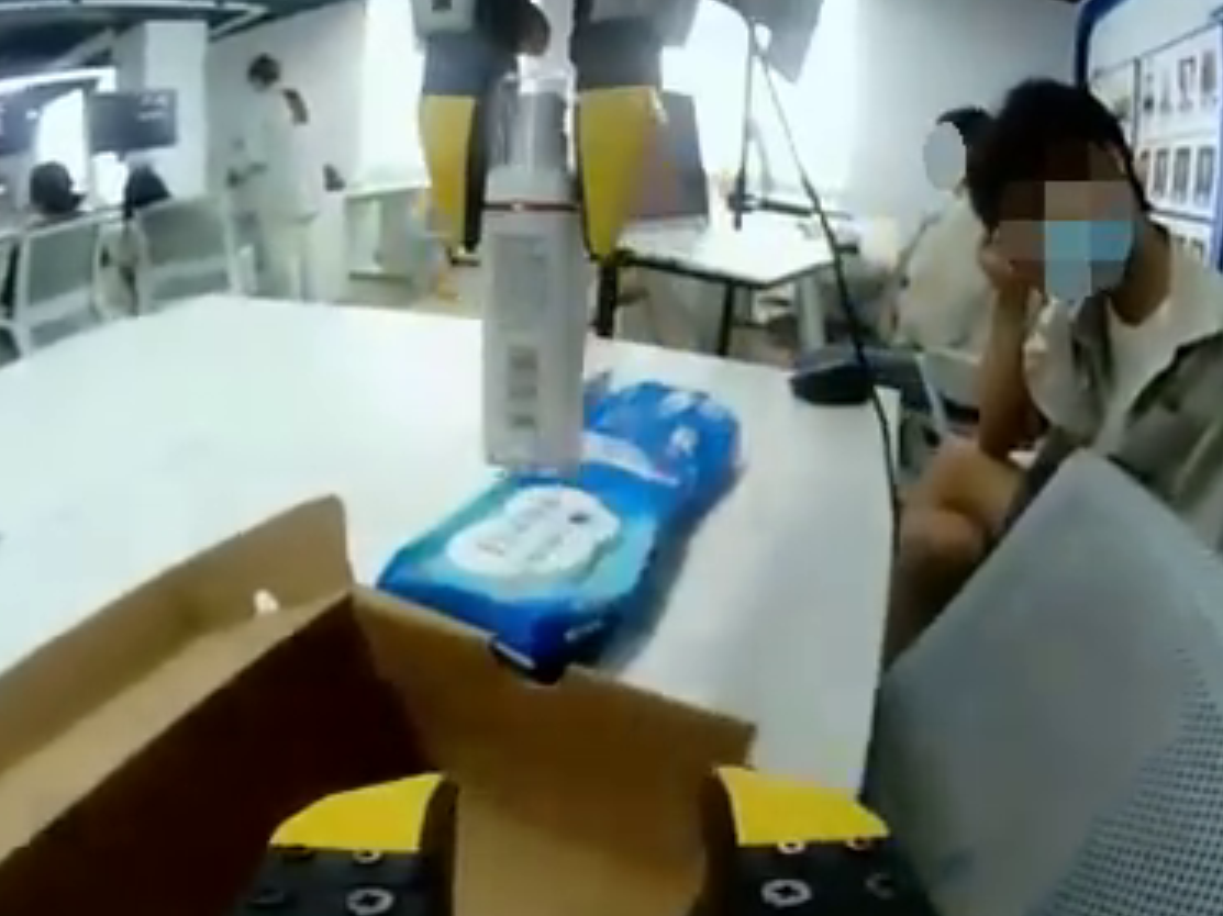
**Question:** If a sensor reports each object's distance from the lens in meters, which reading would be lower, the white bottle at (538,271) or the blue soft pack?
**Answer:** The white bottle.

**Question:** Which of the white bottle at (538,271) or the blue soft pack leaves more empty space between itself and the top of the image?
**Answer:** The blue soft pack.

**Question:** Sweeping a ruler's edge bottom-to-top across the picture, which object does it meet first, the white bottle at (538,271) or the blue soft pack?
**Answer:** The blue soft pack.

